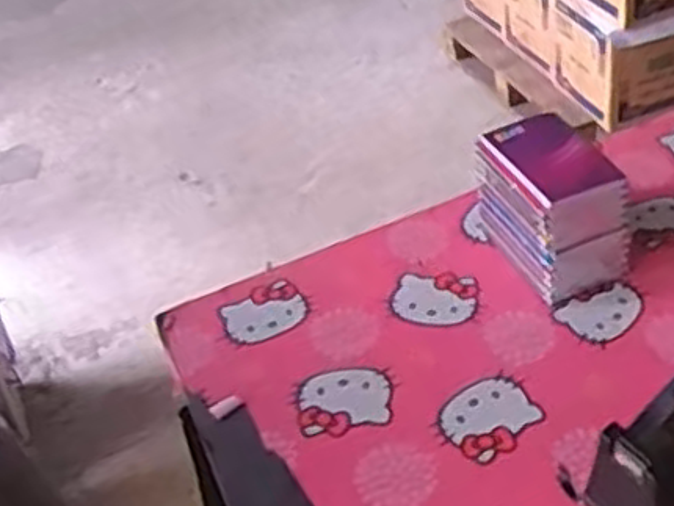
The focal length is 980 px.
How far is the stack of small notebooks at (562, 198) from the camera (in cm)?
94.1
